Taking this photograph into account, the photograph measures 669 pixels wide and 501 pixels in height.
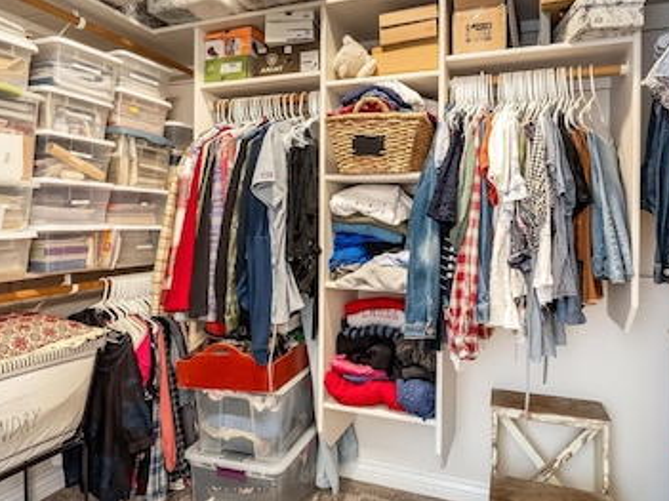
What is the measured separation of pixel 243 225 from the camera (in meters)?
1.68

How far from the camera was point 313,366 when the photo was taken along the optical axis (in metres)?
1.94

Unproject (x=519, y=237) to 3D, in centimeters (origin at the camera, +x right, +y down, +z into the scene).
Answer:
(57, -4, 141)

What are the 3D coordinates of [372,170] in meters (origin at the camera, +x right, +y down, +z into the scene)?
(0.14, -0.29, 1.65)

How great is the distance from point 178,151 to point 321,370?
1.24 meters

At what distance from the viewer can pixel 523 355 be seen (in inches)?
75.8

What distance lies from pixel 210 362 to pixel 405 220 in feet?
2.93

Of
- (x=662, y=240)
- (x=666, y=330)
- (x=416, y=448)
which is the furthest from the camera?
(x=416, y=448)

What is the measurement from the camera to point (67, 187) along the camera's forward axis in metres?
1.79

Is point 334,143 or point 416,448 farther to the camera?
point 416,448

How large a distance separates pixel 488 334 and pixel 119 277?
1548mm

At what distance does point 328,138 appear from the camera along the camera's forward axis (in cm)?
171

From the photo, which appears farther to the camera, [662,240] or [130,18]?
[130,18]

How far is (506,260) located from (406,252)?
1.26ft

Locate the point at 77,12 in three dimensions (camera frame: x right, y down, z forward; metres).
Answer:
(-1.03, -0.96, 1.90)

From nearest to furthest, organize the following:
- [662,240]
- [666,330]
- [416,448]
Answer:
[662,240], [666,330], [416,448]

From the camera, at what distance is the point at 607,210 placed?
1.38m

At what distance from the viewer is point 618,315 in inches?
64.0

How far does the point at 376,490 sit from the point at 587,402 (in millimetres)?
987

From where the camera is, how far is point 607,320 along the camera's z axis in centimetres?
180

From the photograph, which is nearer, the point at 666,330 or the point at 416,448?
the point at 666,330

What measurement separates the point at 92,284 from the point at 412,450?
60.4 inches

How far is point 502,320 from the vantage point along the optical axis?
1.42 metres
